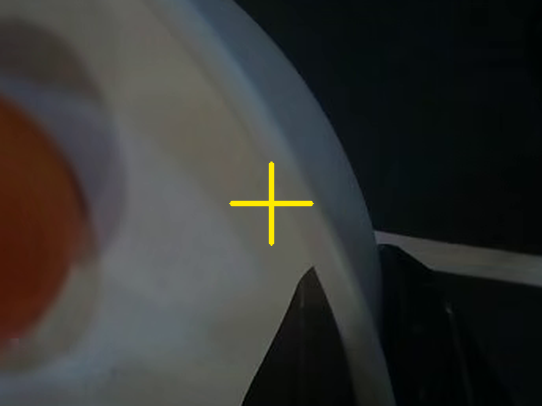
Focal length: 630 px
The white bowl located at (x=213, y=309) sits 0.14 m from the camera.
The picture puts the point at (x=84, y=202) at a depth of 0.14 m.
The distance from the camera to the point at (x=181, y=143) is 0.12 m.
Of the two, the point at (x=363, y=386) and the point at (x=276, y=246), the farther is the point at (x=276, y=246).
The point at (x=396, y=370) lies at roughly 0.07 m from the camera.
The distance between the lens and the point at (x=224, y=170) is 0.11 m.
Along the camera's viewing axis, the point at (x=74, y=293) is 0.15 m out.
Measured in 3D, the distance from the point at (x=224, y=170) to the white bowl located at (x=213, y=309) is 0.04 m.
